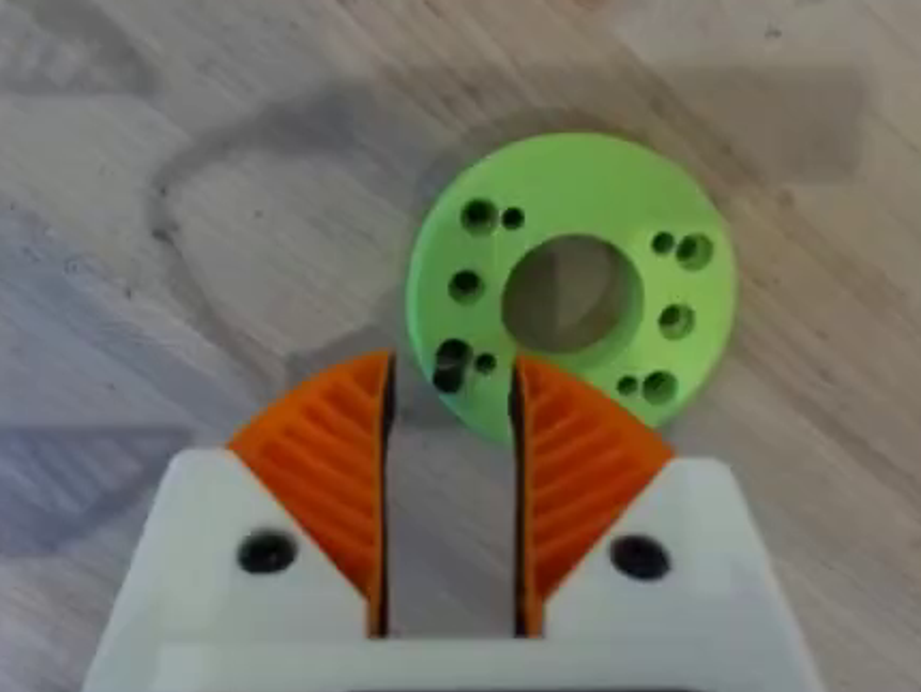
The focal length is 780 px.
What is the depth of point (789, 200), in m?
0.220
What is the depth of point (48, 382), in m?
0.232
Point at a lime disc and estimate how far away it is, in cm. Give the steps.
Pixel: (581, 185)
Edge pixels: (406, 297), (734, 269)
Size in the image = √((734 - 406)² + (297 - 269)²) = 329 px
Actual size ≈ 8.6 cm
Depth = focal length × actual size / size in the image = 780 × 8.6 / 329 = 20.4 cm
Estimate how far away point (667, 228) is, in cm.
20.2
